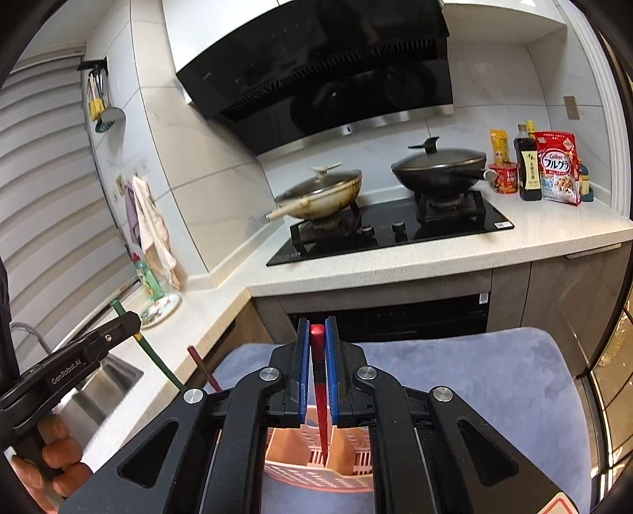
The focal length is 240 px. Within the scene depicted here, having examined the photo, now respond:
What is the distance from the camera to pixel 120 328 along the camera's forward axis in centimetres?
13.6

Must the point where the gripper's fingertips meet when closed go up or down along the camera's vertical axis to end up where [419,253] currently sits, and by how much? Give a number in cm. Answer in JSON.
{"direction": "up", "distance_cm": 6.6}

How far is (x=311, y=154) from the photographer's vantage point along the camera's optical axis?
3.390ft

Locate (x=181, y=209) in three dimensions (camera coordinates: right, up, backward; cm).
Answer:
(-42.8, 17.7, -67.1)

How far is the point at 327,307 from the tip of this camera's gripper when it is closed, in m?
0.548

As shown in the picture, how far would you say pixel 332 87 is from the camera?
71.9 cm

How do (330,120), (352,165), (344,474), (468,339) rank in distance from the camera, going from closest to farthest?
(344,474) → (468,339) → (330,120) → (352,165)

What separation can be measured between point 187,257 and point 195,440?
0.814m

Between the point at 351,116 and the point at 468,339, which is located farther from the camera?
the point at 351,116

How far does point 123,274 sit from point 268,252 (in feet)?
2.223

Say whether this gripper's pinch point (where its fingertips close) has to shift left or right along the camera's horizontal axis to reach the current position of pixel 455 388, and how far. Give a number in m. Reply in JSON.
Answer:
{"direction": "right", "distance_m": 0.206}

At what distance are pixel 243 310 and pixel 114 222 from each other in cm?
75.9

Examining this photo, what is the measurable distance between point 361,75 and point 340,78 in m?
0.076

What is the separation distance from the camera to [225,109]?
28.73 inches

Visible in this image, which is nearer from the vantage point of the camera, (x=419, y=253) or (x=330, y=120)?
(x=419, y=253)

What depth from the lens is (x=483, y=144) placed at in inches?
30.51

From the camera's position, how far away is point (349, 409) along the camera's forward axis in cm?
6.4

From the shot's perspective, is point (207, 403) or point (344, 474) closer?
point (207, 403)

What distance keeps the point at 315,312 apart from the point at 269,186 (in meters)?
0.741

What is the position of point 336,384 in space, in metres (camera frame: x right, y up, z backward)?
(0.006, -0.039, -0.073)

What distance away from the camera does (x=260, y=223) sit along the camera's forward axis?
1.059 m

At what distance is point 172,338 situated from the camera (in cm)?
56.2

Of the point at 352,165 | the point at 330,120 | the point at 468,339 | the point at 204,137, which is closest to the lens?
the point at 468,339

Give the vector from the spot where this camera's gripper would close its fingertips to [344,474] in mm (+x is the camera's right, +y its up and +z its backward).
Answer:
(29, -198, -70)

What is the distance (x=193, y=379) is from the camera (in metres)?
0.474

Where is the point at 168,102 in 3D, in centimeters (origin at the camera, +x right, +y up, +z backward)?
(-52.1, 56.7, -59.0)

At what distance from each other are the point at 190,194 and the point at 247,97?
0.402 metres
